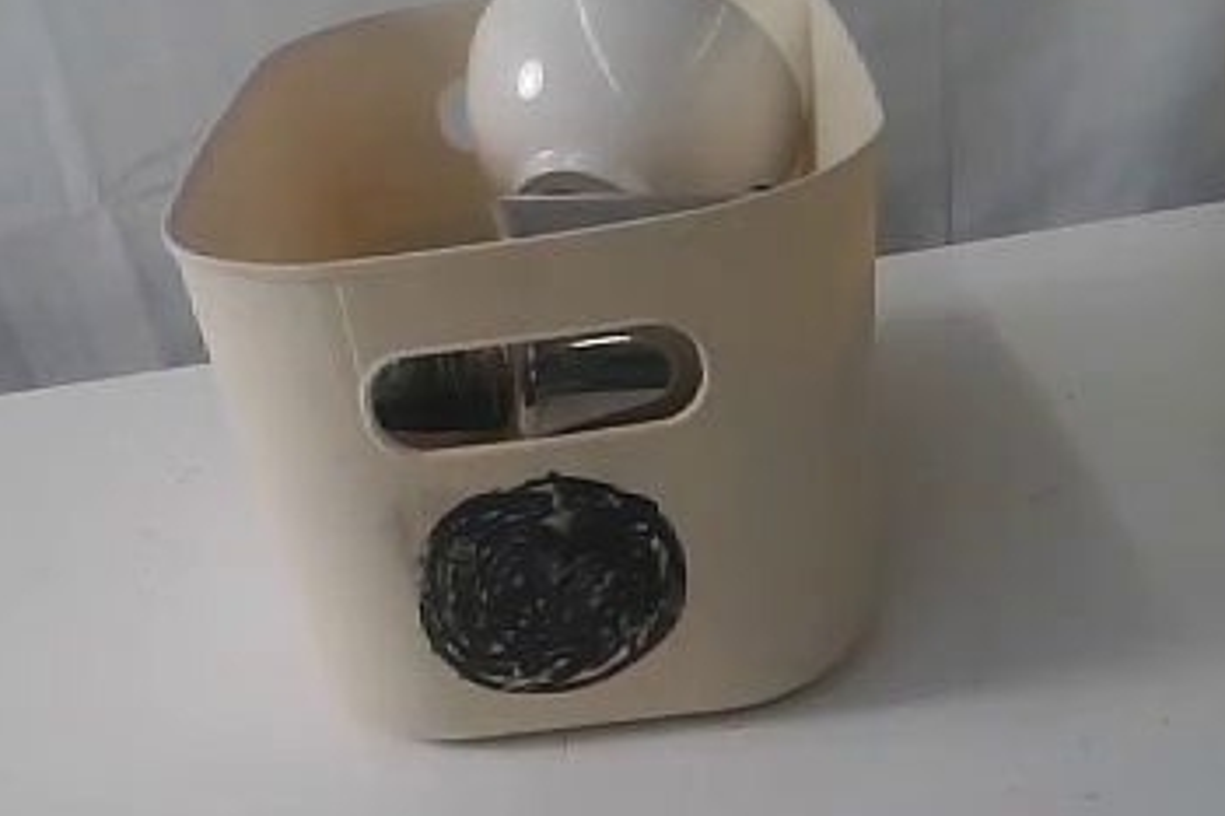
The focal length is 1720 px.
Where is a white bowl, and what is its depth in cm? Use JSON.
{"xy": [617, 75], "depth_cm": 50.9}
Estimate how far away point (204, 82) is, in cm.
74.4
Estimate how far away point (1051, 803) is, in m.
0.41
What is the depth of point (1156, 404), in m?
0.57
